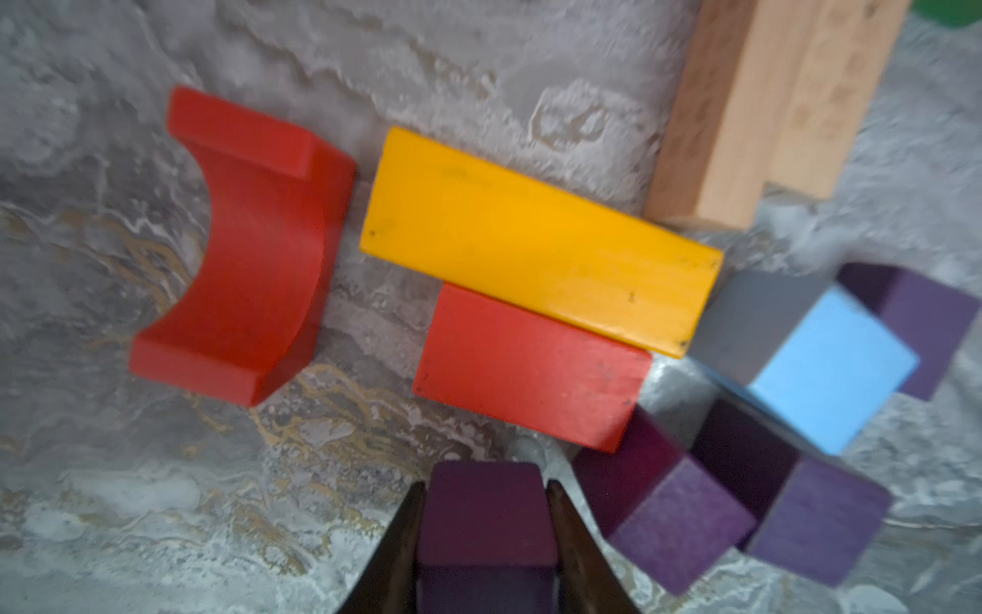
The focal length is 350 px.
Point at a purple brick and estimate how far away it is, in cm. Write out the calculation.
Position in the image: (670, 519)
Opposite edges: (613, 546), (694, 460)
Span in pixels = √((694 - 613)² + (546 - 460)²) = 118 px
Physical span ≈ 2.8 cm
Depth = focal length × physical span / span in pixels = 350 × 2.8 / 118 = 8.3 cm
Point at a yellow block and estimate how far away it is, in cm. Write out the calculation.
Position in the image: (462, 220)
Opposite edges: (374, 186), (701, 312)
Span in pixels = √((701 - 374)² + (312 - 186)²) = 350 px
Physical span ≈ 8.9 cm
Depth = focal length × physical span / span in pixels = 350 × 8.9 / 350 = 8.9 cm
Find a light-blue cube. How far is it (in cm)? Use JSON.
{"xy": [789, 342], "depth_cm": 7.9}
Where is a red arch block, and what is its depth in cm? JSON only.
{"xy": [233, 340], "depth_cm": 8.1}
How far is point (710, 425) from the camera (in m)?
0.112
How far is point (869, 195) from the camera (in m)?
0.105
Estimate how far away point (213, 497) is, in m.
0.111
